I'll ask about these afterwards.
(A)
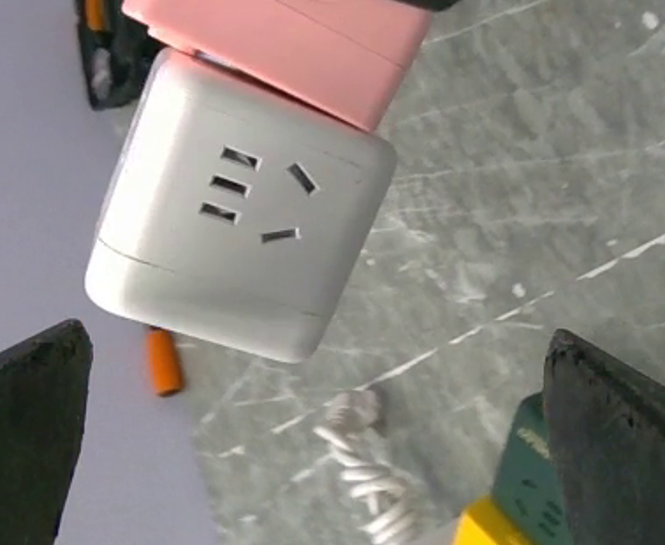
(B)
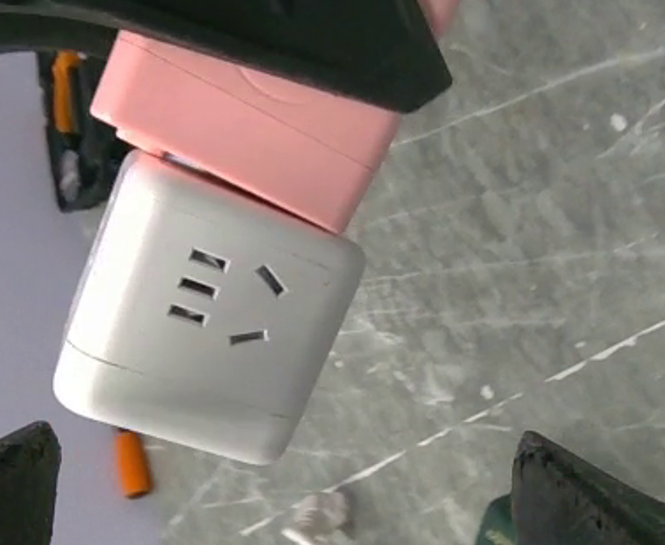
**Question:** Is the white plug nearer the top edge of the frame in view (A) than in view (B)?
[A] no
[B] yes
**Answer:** [B]

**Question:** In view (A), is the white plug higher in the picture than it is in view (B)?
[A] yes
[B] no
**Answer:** [A]

